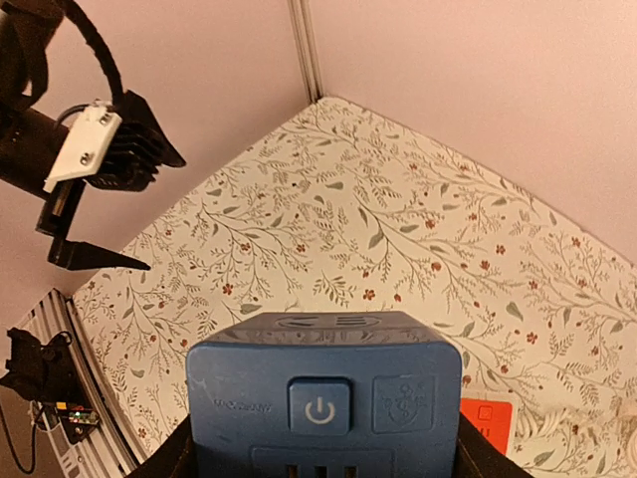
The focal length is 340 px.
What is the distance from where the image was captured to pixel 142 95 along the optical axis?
0.500 metres

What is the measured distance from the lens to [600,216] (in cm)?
41.4

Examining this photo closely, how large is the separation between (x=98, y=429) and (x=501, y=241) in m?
0.678

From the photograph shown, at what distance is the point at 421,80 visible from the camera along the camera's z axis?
53.5 cm

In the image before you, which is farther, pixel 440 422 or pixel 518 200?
pixel 518 200

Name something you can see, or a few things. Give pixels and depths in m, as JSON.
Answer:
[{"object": "blue cube-shaped plastic plug", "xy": [323, 398], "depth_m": 0.063}]

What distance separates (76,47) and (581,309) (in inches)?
33.37

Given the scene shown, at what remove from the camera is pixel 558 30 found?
0.976 ft

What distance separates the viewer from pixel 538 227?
0.470m

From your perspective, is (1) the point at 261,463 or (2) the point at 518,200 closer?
(1) the point at 261,463

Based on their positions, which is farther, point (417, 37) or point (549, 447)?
point (417, 37)

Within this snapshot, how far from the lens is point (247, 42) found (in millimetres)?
582

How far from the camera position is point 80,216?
0.518 m

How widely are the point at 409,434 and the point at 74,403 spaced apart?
0.559 m

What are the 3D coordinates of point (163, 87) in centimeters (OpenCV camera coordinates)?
(-27.8, -26.6, 52.0)

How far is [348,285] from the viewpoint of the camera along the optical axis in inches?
18.45

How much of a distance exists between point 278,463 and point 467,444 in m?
0.043

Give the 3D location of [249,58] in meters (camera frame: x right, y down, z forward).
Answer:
(-0.142, -0.359, 0.609)
